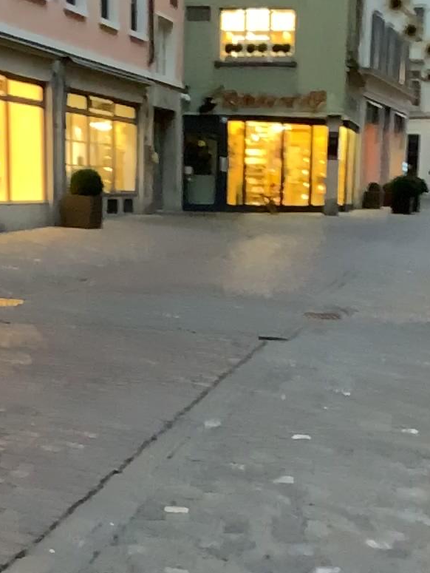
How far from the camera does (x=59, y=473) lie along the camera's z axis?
191 inches

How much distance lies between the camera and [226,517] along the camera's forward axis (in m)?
4.31

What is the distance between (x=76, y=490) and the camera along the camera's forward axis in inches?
182

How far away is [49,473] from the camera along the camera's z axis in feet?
15.9
